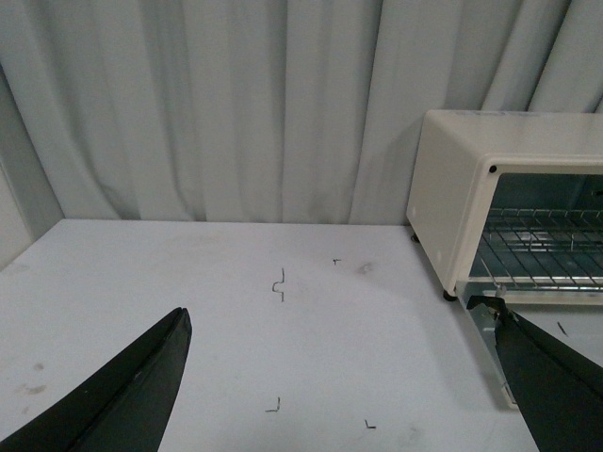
oven position in the image ... (453, 198)
